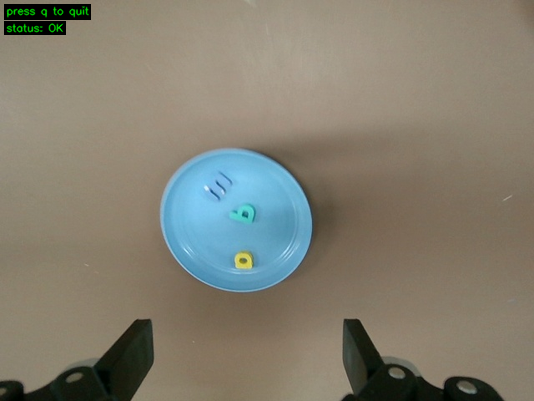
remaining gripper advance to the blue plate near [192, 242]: 28.4 cm
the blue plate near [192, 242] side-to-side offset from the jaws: left by 9.7 cm
